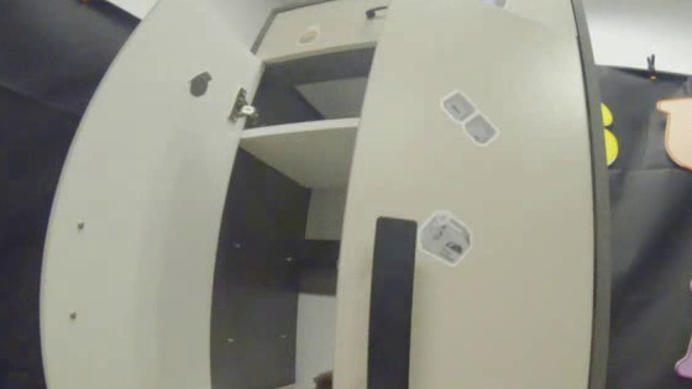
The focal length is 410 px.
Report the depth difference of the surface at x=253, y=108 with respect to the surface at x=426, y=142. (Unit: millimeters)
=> 228
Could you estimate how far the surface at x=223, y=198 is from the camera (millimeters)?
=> 578
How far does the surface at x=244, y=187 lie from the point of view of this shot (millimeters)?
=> 636
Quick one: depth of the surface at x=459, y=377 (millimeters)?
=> 325
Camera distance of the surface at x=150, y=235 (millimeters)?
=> 447
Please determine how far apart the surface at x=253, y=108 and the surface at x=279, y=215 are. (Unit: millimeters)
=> 223
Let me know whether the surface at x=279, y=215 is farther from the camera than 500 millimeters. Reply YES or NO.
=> YES
